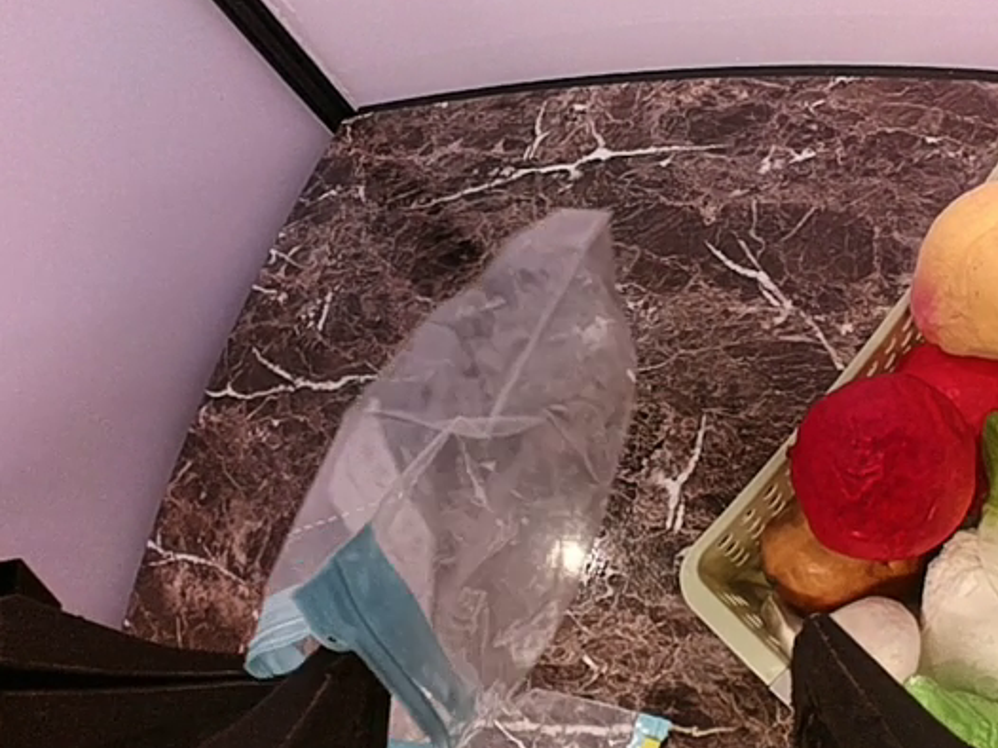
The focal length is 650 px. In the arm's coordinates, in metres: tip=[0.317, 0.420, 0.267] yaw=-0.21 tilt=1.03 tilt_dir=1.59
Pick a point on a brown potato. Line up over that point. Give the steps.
Brown potato: pixel (816, 578)
Spot straight below the gripper: (742, 661)
Offset right in the image ≈ 0.032 m
Offset up in the image ≈ 0.034 m
Image right, in the arm's axes = (cos(yaw), sin(yaw)) = (cos(-0.21), sin(-0.21)) = (0.978, -0.208)
Image up, in the arm's axes = (-sin(yaw), cos(yaw)) = (0.208, 0.978)
Move = offset right × image right + offset up × image up = 0.032 × (0.978, -0.208) + 0.034 × (0.208, 0.978) = (0.038, 0.027) m
Goal = tip + move = (0.317, 0.420) + (0.038, 0.027) = (0.355, 0.447) m
Length of the move = √(0.038² + 0.027²) = 0.047 m
Lined up already (within 0.02 m)? 0.047 ≥ 0.02, so no
